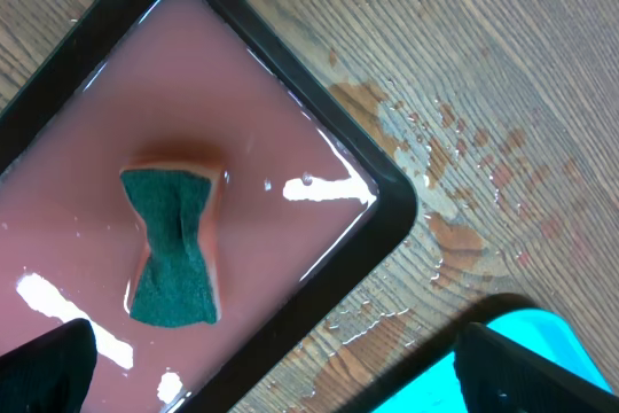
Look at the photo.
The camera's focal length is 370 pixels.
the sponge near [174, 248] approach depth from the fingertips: 98 mm
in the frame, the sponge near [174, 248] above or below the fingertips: Above
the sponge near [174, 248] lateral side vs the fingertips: Left
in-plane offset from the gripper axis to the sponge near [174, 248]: Left: 53 mm, down: 35 mm
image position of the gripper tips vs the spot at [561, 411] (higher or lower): Higher
